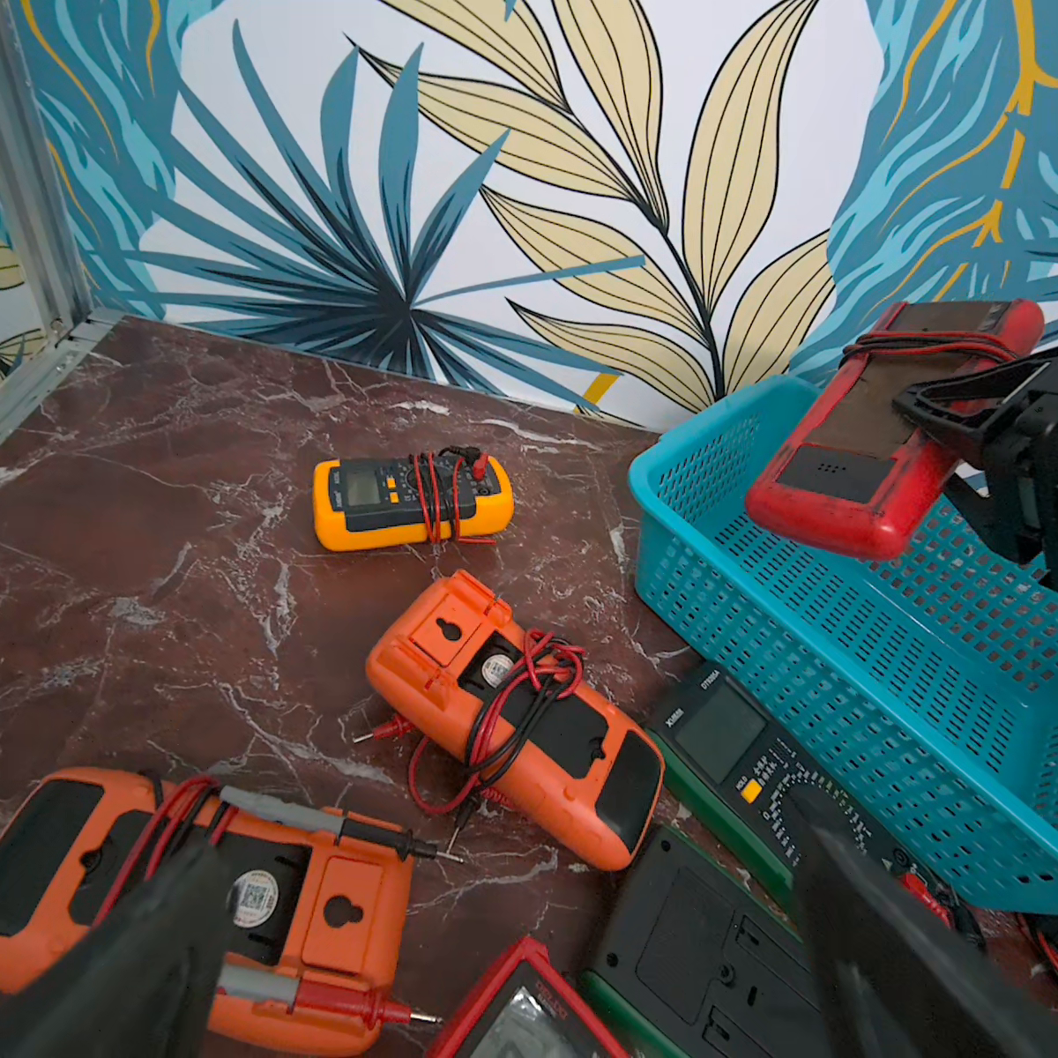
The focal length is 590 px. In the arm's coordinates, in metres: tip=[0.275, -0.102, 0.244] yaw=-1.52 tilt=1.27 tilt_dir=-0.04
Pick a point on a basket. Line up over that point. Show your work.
Basket: at (861, 696)
Where the gripper would land: (378, 1036)
Offset right in the image ≈ 0.240 m
Offset up in the image ≈ 0.140 m
Image right, in the arm's axes = (cos(yaw), sin(yaw)) = (cos(-1.52), sin(-1.52)) = (0.051, -0.999)
Image up, in the arm's axes = (-sin(yaw), cos(yaw)) = (0.999, 0.051)
Move = offset right × image right + offset up × image up = 0.240 × (0.051, -0.999) + 0.140 × (0.999, 0.051) = (0.152, -0.233) m
New position = tip + move = (0.275, -0.102) + (0.152, -0.233) = (0.427, -0.335) m
Length of the move = √(0.152² + (-0.233)²) = 0.278 m
Lined up before the move (within 0.02 m)? 0.278 ≥ 0.02, so no
